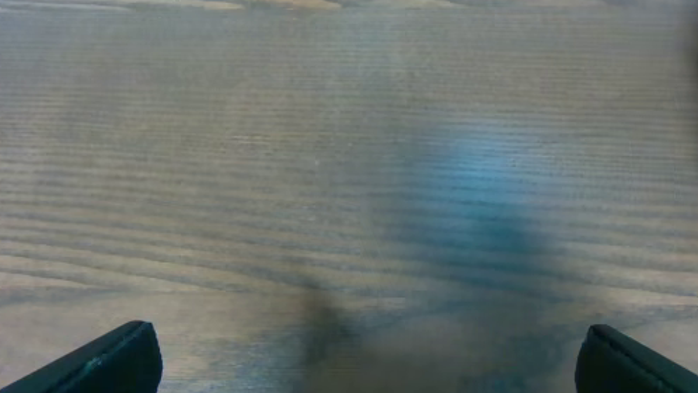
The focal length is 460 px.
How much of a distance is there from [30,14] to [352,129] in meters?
0.231

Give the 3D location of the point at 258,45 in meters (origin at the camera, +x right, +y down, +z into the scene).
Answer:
(-0.052, -0.088, 0.264)

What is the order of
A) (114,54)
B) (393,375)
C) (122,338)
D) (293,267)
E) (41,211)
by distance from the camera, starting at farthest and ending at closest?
(114,54) → (41,211) → (293,267) → (393,375) → (122,338)

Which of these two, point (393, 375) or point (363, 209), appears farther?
point (363, 209)

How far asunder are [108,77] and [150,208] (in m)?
0.096

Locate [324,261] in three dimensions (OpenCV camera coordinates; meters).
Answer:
(-0.010, 0.028, 0.197)

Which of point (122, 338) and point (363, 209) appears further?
point (363, 209)

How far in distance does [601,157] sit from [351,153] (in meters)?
0.120

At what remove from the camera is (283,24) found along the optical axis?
0.890ft

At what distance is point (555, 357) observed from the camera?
172mm

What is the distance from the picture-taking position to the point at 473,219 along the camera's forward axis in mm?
201

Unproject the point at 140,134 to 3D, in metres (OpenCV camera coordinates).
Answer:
(-0.108, -0.033, 0.239)

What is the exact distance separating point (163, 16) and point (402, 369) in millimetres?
249

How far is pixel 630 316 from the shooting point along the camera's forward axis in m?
0.177

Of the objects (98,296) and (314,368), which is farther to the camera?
(98,296)

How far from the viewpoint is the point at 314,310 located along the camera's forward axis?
0.188 metres

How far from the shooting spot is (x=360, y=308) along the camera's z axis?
18.7 cm

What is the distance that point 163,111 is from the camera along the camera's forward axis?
0.245 m

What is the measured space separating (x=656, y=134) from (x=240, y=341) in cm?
21.5

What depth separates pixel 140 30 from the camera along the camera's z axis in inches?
10.93

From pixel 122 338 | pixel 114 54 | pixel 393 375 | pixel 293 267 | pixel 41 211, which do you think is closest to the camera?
pixel 122 338

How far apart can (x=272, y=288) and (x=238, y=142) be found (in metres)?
0.079

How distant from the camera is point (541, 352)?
0.567 ft
